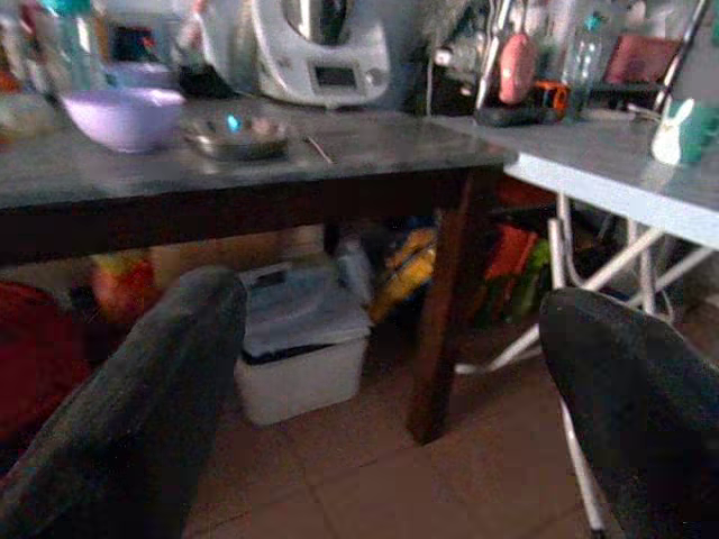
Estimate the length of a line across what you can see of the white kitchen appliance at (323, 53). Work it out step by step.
Physical span: about 28.7 cm
Edge pixels: (257, 53), (388, 53)
Span in pixels = 388 - 257 = 131 px
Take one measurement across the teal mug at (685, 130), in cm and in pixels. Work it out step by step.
Physical span: about 9.7 cm
Edge pixels: (685, 100), (685, 164)
Span in pixels = 164 - 100 = 64 px
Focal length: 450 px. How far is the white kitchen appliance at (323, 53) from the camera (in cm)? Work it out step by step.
Distance = focal length * physical span / span in pixels = 450 * 28.7 / 131 = 98.6 cm
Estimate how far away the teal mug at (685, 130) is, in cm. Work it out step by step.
Distance = focal length * physical span / span in pixels = 450 * 9.7 / 64 = 68.2 cm
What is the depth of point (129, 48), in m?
0.948
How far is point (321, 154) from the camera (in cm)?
64.5
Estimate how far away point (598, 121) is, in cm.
107.2
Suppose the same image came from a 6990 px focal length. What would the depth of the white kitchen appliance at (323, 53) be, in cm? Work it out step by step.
Distance = focal length * physical span / span in pixels = 6990 * 28.7 / 131 = 1531.4 cm
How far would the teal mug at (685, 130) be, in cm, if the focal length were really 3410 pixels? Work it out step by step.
Distance = focal length * physical span / span in pixels = 3410 * 9.7 / 64 = 516.8 cm
